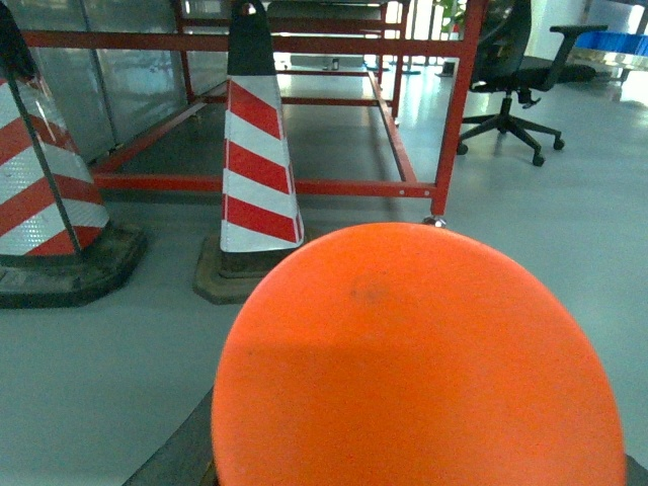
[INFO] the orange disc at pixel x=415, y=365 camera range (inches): 2.7
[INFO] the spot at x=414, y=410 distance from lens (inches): 2.6
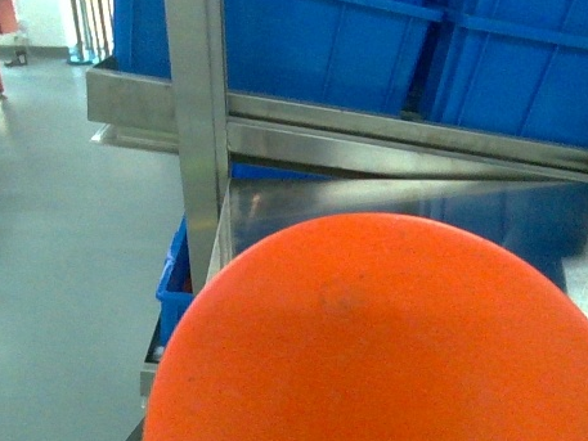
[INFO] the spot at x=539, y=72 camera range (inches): 29.2
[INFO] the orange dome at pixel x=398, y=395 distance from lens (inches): 2.5
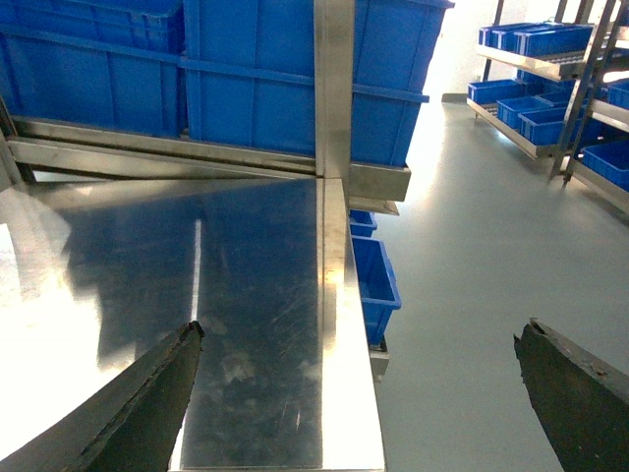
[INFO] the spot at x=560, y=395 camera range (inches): 3.3
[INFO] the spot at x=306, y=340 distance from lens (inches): 15.3
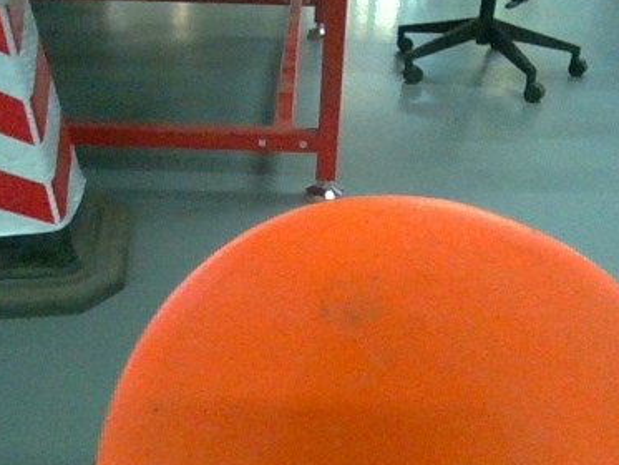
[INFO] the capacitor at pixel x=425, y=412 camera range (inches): 2.7
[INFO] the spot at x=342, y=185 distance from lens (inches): 57.9
